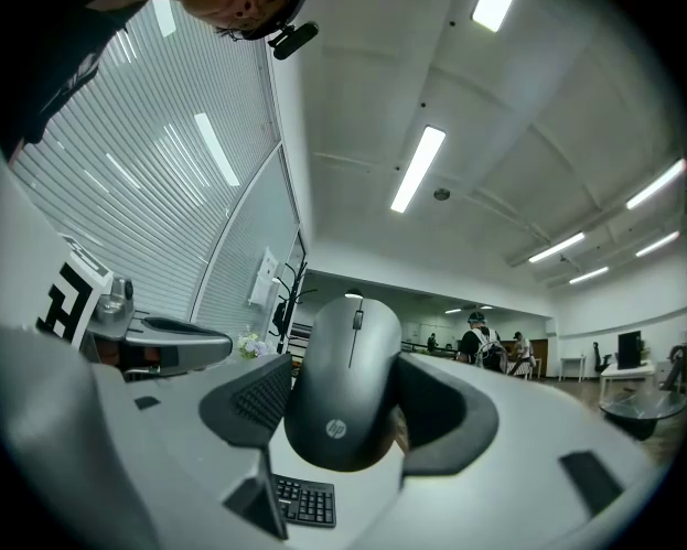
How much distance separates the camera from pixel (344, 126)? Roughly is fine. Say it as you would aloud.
one hundred seventy-six centimetres

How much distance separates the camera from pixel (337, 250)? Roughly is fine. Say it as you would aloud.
three hundred fifteen centimetres

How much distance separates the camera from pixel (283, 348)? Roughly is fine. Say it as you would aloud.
one hundred thirty-two centimetres

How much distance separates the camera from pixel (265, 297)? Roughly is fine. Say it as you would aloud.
one hundred forty-three centimetres

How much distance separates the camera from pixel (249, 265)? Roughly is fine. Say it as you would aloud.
one hundred twelve centimetres

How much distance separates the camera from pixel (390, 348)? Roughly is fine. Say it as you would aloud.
nine centimetres

